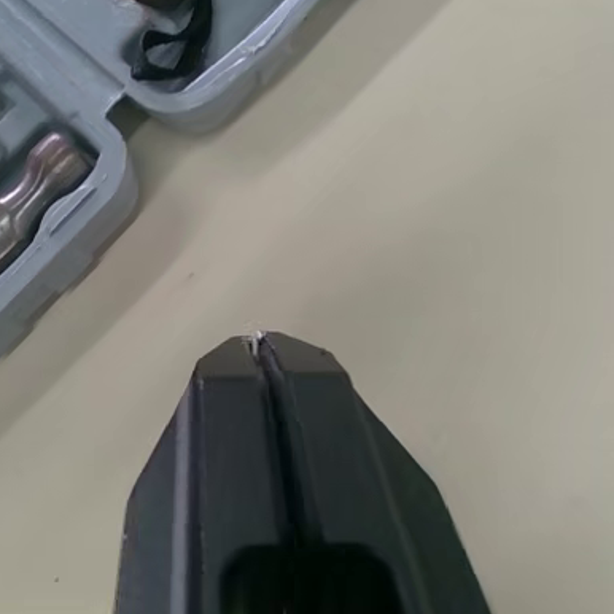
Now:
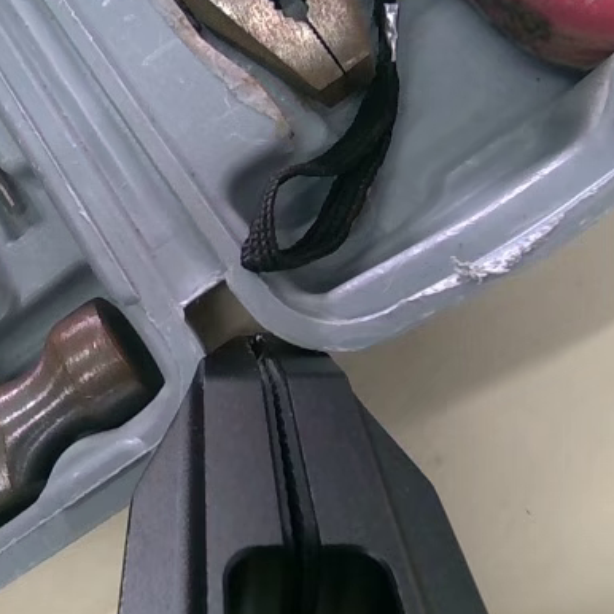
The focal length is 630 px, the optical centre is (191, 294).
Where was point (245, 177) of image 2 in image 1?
[129, 44]
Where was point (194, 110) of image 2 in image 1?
[96, 16]
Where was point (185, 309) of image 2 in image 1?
[106, 114]
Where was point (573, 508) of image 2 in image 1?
[346, 188]
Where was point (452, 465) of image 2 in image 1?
[277, 184]
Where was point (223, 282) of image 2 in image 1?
[125, 94]
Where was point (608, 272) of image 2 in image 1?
[339, 65]
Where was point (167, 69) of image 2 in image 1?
[78, 0]
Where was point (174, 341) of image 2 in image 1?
[101, 127]
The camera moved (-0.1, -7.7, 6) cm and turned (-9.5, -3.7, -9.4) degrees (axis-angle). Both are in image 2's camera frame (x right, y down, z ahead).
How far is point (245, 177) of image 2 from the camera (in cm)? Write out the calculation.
In image 1: (129, 44)
Lens distortion: small
Corrected for the turn = (129, 44) rotated by (9.5, 3.7, 9.4) degrees = (220, -90)
Shift in y = -90 − 177 = -267 px
Pixels from centre = -90 − 294 = -384 px
Depth = (focal length × move down − pixels from centre × move ahead) / shift = (630 × (-7.7) − (-384) × 6) / (-267) = (-4851 − (-2304)) / (-267) = -2547 / (-267) = 9.5 cm
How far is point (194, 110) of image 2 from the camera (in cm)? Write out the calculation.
In image 1: (96, 16)
Lens distortion: small
Corrected for the turn = (96, 16) rotated by (9.5, 3.7, 9.4) degrees = (190, -127)
Shift in y = -127 − 110 = -237 px
Pixels from centre = -127 − 294 = -421 px
Depth = (focal length × move down − pixels from centre × move ahead) / shift = (630 × (-7.7) − (-421) × 6) / (-237) = (-4851 − (-2526)) / (-237) = -2325 / (-237) = 9.8 cm
